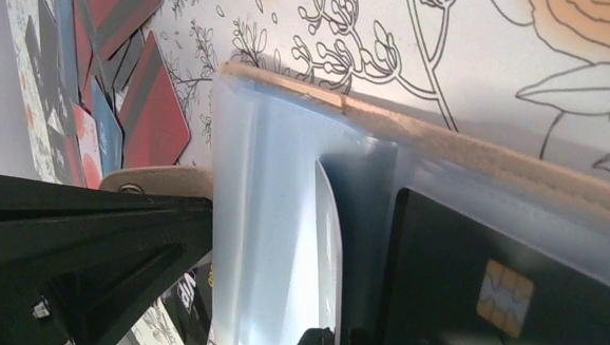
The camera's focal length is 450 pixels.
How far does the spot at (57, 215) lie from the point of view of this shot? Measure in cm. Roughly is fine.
15
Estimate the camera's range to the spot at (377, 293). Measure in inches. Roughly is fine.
4
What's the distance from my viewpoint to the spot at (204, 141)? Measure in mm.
180
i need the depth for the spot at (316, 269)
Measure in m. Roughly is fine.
0.12
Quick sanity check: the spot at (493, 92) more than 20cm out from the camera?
Nope.
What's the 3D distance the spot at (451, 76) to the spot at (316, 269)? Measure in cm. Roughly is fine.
6
